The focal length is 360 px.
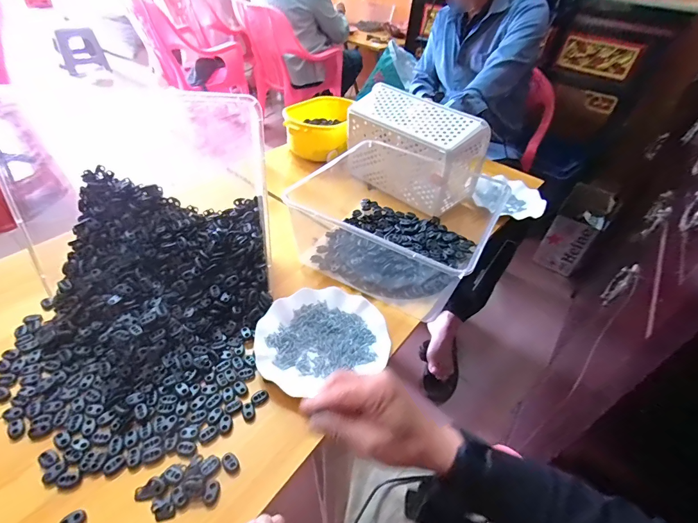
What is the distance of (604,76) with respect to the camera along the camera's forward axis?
124.6 centimetres

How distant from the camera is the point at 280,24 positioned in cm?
171.2

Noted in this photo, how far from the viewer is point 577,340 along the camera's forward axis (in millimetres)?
1002

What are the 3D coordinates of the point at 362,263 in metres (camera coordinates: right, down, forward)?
(0.024, 0.003, 0.630)

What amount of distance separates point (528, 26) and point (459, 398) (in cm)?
108.1

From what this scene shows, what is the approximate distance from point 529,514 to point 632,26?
151.4 centimetres

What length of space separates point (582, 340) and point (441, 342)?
0.375m

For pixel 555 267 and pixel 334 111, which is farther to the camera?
pixel 555 267

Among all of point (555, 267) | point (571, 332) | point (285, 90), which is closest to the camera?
point (571, 332)

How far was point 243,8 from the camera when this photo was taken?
6.092 ft

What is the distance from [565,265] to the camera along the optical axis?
1449 mm

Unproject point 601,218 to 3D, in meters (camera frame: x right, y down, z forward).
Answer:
(0.965, -0.163, 1.384)

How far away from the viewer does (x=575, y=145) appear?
1350 mm

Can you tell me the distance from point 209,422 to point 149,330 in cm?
14.8

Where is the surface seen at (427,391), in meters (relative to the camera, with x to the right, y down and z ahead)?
(0.222, 0.369, 1.024)

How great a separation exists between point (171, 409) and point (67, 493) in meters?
0.115

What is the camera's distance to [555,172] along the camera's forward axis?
1487 mm

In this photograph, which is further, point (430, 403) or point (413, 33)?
point (413, 33)

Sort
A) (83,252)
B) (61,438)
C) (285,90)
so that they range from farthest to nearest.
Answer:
(285,90)
(83,252)
(61,438)

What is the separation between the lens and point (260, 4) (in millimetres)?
1790

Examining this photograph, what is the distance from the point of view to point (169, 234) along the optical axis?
547mm

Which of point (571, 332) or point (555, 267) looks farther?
point (555, 267)

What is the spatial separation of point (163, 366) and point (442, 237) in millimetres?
521
